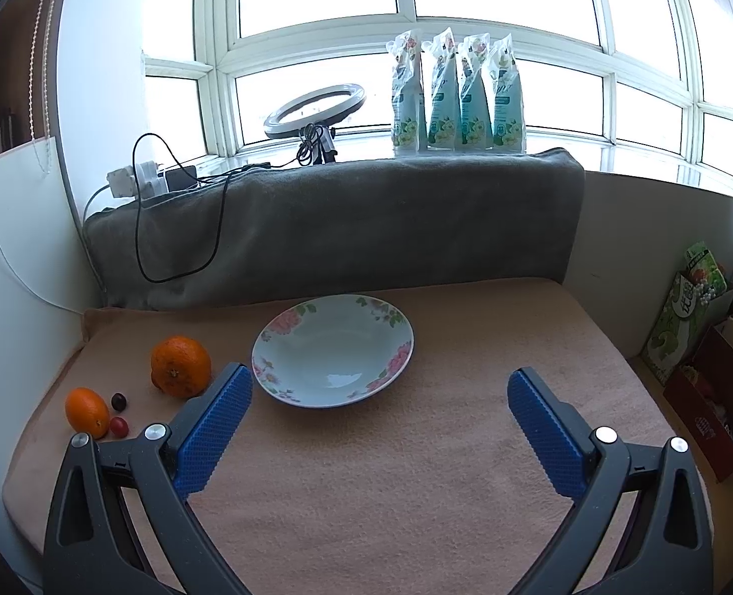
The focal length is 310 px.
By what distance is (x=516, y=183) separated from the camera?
34.1 cm

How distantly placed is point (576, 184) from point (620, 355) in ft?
0.765

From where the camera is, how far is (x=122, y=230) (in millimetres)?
380

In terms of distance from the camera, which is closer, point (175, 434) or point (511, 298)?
point (175, 434)

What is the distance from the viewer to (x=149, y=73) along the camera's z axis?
521 millimetres

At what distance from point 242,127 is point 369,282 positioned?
0.975 m

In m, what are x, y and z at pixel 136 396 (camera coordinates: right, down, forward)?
(-0.300, 0.135, 0.307)

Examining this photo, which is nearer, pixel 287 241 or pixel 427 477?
pixel 427 477

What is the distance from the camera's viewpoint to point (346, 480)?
0.223 m

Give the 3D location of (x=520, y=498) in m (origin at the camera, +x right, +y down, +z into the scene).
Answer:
(0.117, 0.159, 0.181)

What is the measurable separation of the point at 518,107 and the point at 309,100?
513 mm

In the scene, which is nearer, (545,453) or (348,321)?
(545,453)

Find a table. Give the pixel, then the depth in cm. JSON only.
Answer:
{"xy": [376, 465], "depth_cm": 23.3}

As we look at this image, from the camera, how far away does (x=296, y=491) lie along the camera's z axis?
0.215 meters

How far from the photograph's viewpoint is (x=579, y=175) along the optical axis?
0.323 meters

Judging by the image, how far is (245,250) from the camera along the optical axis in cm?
37.6

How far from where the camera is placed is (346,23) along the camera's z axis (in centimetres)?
73.9

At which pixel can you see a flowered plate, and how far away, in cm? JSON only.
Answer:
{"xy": [332, 350], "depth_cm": 35.9}

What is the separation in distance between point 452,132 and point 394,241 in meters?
0.252
